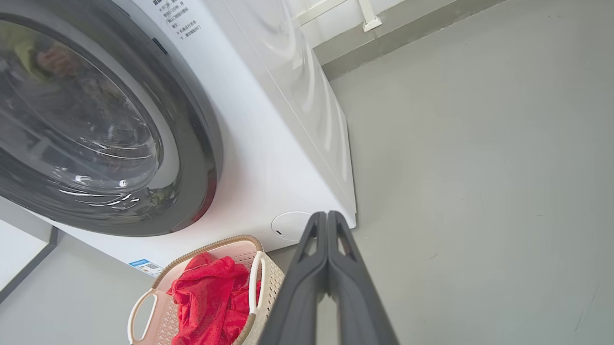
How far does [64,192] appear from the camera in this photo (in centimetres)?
47.8

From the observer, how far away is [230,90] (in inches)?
13.46

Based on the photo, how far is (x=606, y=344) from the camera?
10.49 inches

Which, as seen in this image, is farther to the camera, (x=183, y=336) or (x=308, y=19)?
(x=308, y=19)

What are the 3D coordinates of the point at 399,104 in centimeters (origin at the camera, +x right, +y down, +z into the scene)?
(25.9, -19.0, 76.0)

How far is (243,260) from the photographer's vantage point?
0.543 metres

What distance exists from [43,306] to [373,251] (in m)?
1.330

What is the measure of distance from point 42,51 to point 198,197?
262 millimetres

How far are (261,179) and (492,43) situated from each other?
764mm

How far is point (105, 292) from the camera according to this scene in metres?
0.874

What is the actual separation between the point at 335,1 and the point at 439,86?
1.581 ft

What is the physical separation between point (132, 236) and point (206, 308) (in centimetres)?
21.9

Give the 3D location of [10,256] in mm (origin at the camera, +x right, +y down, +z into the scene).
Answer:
(-1384, 393, 1245)

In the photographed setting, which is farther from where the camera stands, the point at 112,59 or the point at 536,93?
the point at 536,93

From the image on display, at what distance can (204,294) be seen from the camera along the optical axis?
43.4 centimetres

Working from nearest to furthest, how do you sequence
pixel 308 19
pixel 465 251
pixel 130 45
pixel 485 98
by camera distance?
pixel 130 45
pixel 465 251
pixel 485 98
pixel 308 19

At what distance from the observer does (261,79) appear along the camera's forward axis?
348mm

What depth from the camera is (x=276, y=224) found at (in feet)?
1.750

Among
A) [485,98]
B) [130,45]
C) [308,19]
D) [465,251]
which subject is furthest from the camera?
[308,19]

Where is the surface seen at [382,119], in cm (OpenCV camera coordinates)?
(20.9, -14.6, 75.2)

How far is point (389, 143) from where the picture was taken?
0.674 metres

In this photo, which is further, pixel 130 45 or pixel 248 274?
pixel 248 274

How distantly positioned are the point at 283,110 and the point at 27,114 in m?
0.398
